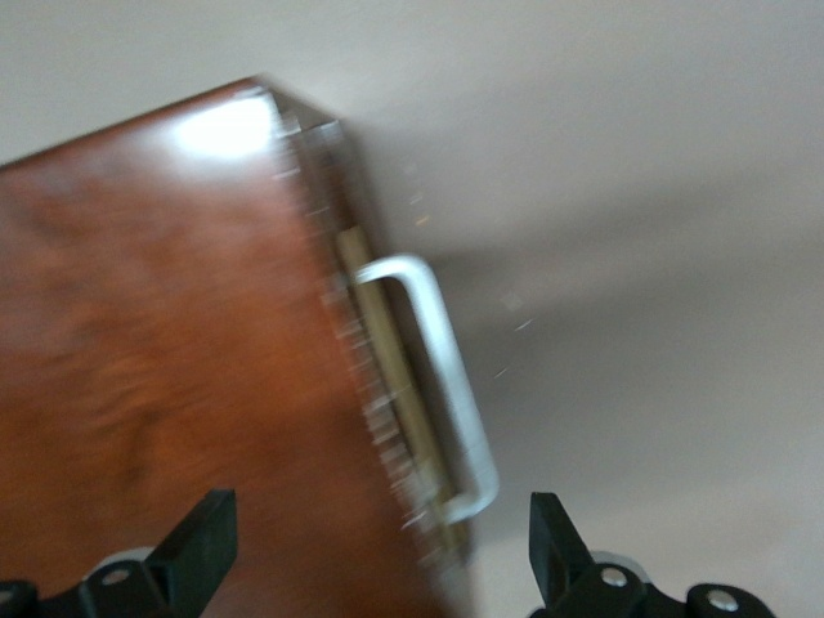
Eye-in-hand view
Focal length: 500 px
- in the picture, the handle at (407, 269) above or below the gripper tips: above
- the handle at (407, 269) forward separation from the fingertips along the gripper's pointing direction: 110 mm
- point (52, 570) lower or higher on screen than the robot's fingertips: lower
